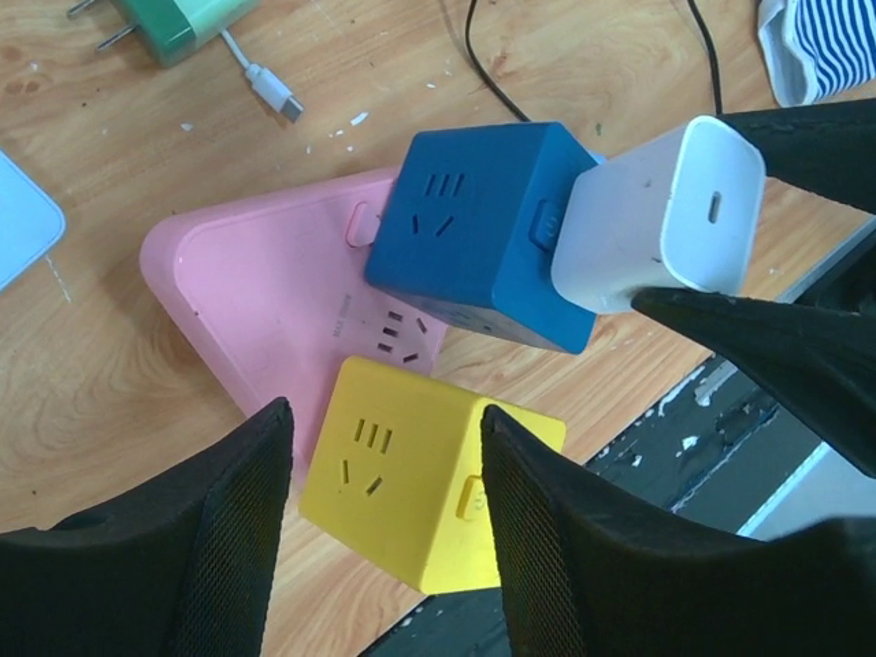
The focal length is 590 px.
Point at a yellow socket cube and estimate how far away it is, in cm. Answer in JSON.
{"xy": [393, 496], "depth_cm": 17.7}
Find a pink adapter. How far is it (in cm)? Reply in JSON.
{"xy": [256, 260], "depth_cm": 19.0}
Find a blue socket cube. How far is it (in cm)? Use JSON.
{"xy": [474, 215], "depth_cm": 17.5}
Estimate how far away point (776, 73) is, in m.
0.35
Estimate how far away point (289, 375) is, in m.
0.20
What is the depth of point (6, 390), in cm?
20.4
